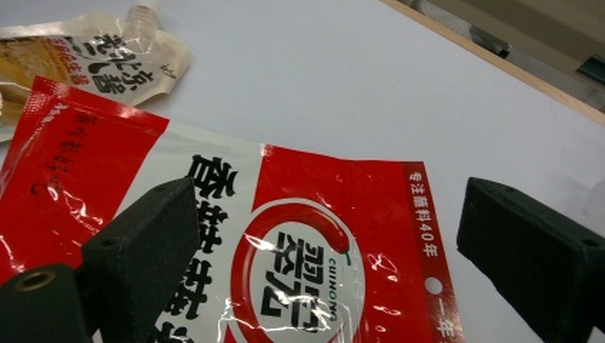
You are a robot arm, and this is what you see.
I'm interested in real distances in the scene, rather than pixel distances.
Kindly provide the distance between the spot at (532, 149) and the spot at (324, 196). Use a full sentence. Answer: Measured point to point, the spot at (532, 149) and the spot at (324, 196) are 20.7 cm apart.
Kindly provide the distance between the spot at (141, 80) and the spot at (314, 265). Use a full sentence. Answer: Measured point to point, the spot at (141, 80) and the spot at (314, 265) are 15.9 cm apart.
Kindly provide the distance between the spot at (397, 202) and the spot at (313, 170). Use a full sentence. Answer: Measured point to point, the spot at (397, 202) and the spot at (313, 170) are 5.3 cm apart.
